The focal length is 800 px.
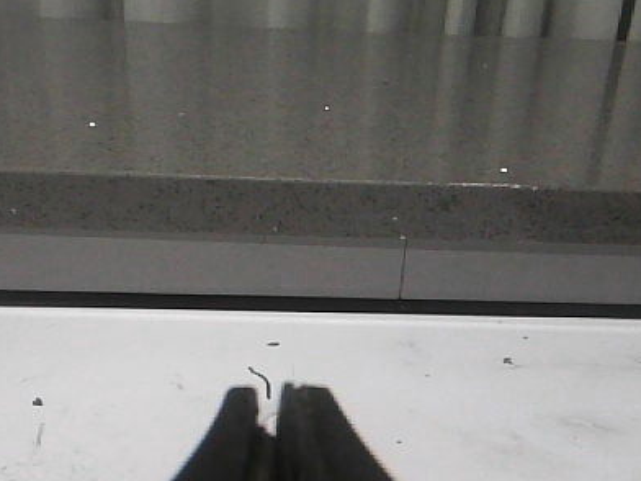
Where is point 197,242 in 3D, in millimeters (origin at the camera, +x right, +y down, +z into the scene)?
(-82, 2, 529)

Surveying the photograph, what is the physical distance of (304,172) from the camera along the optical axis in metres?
0.53

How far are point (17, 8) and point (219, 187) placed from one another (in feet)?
2.51

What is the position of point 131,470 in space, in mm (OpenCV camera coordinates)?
(-92, 112, 386)

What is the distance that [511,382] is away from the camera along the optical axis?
48.4 cm

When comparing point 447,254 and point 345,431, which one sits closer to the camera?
point 345,431

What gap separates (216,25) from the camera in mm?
1103

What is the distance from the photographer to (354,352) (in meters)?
0.50

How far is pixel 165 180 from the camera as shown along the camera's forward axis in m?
0.51

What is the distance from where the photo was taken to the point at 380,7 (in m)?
1.12

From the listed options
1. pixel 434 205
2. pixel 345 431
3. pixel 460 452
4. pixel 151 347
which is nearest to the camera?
pixel 345 431

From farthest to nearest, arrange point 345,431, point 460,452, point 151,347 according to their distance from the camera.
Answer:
point 151,347
point 460,452
point 345,431

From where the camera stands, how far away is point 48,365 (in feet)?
1.53

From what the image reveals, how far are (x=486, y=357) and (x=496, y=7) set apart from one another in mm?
772

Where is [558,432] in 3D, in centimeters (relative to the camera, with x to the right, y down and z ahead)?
(12.8, 10.4, 44.0)

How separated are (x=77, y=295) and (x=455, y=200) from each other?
10.30 inches

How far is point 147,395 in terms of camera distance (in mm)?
447

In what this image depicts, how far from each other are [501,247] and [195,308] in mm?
211

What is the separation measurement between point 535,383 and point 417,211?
0.13m

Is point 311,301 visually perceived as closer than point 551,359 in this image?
No

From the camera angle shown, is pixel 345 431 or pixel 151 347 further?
pixel 151 347

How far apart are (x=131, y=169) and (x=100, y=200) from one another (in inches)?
1.11

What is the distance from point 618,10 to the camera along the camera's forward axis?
3.767ft
